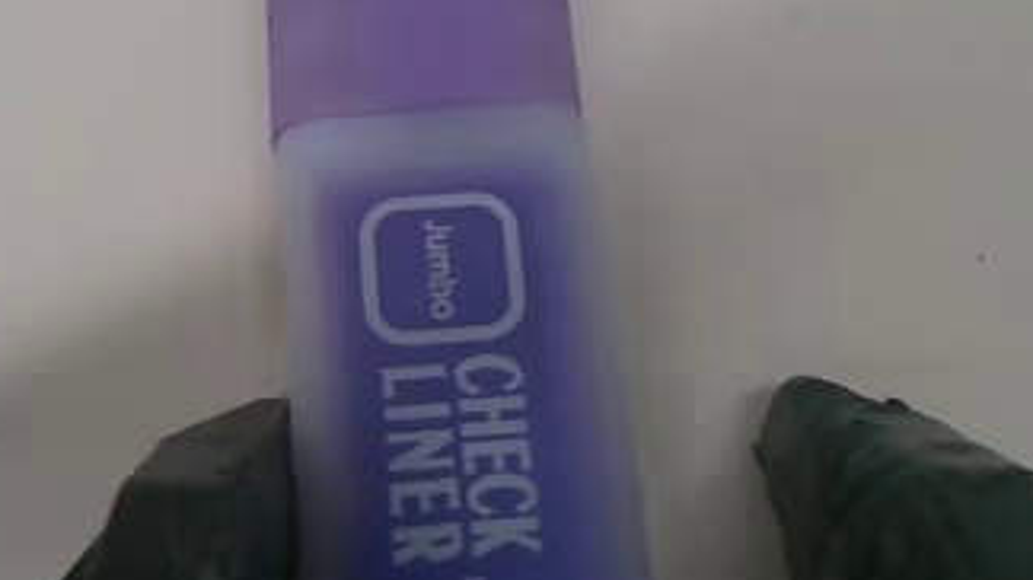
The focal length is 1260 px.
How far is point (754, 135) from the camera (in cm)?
11.4
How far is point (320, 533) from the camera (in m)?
0.089
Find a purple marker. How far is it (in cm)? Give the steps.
Pixel: (463, 447)
Edge pixels: (299, 451), (622, 415)
Size in the image = sqrt((622 - 299)^2 + (451 - 415)^2) = 325 px
True size ≈ 2.3 cm
Distance = focal length * true size / size in the image = 1260 * 2.3 / 325 = 8.9 cm
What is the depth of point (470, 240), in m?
0.094
